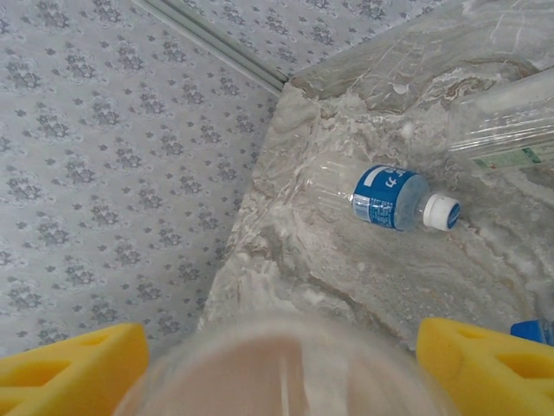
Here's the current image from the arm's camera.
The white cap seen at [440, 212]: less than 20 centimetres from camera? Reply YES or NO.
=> NO
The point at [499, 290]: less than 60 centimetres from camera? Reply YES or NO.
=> YES
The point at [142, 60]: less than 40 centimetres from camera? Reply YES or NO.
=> NO
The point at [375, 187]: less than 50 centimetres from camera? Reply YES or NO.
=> YES
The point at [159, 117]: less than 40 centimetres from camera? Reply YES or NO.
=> NO
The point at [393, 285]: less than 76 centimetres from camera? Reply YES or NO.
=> YES
